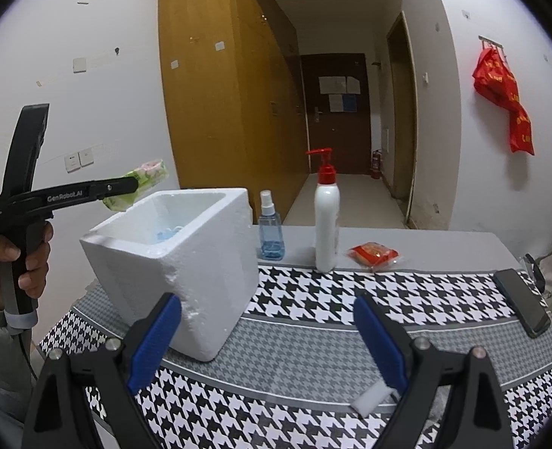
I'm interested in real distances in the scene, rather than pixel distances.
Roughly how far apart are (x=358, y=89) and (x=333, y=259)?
12.020 ft

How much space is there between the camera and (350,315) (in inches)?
11.56

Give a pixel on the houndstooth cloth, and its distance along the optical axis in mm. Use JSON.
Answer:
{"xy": [342, 333], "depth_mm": 268}

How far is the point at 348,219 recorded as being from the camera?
2252 millimetres

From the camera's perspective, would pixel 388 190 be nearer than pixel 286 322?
No

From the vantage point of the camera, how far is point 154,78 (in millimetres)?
1199

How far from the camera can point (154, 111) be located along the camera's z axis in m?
1.278

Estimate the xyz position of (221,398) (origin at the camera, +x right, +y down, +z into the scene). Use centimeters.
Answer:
(-5.7, 19.0, 19.6)

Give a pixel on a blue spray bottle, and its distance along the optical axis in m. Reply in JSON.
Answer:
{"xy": [271, 227], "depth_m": 0.414}

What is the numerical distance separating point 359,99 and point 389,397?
385.1cm

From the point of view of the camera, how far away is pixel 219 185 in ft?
5.093

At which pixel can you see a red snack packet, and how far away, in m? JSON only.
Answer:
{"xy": [374, 256], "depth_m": 0.373}

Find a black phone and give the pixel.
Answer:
(523,301)

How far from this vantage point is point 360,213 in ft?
7.666

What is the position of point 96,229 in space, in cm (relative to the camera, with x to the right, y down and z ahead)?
(-23.7, 0.5, 23.9)

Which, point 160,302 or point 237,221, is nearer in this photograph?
point 160,302

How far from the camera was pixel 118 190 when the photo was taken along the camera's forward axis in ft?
0.648

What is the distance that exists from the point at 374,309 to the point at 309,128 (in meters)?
3.868

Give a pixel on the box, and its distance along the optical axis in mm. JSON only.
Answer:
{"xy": [191, 276], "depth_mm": 202}

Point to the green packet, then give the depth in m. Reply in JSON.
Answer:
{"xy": [141, 180], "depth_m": 0.226}

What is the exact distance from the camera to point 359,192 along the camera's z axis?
2.900m

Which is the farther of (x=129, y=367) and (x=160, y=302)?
(x=160, y=302)

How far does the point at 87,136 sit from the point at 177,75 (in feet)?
2.492
